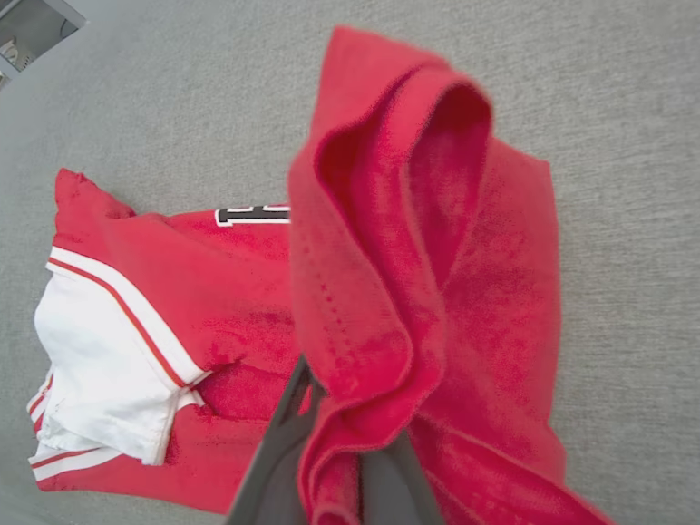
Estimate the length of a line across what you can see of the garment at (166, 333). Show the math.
Physical span ≈ 16.1 cm
Opposite edges: (141, 493), (185, 214)
Span in pixels = √((185 - 141)² + (493 - 214)²) = 282 px
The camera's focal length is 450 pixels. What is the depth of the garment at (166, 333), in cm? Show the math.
Distance from the camera = focal length × physical span / span in pixels = 450 × 16.1 / 282 = 25.7 cm
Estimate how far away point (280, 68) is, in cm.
26.2
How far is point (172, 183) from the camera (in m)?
0.286
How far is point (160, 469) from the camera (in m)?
0.242
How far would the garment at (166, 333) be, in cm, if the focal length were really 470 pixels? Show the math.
Distance from the camera = focal length × physical span / span in pixels = 470 × 16.1 / 282 = 26.8 cm
